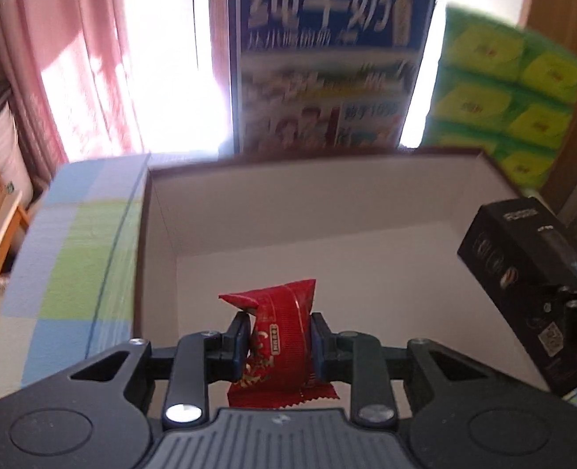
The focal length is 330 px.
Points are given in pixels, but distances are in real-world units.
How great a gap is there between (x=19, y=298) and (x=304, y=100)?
0.385m

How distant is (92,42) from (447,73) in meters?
1.182

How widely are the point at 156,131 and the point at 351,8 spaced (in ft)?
4.104

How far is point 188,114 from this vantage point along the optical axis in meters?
1.309

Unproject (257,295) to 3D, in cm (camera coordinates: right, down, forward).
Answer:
(-1.3, 2.5, 13.3)

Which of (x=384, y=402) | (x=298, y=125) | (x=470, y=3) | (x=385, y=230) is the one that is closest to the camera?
(x=384, y=402)

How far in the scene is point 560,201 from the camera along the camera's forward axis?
0.695 m

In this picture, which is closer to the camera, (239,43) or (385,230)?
(239,43)

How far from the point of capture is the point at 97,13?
82.6 cm

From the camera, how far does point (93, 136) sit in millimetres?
1179

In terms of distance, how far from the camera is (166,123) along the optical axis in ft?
4.250

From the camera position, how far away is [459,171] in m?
0.326

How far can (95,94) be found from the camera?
1048 millimetres

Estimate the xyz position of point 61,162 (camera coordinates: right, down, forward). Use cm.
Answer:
(-100.7, -32.5, 118.5)

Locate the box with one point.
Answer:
(164, 227)

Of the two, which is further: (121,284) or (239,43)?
(121,284)

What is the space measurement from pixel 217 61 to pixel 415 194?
0.246 meters

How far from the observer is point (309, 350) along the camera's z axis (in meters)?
0.121
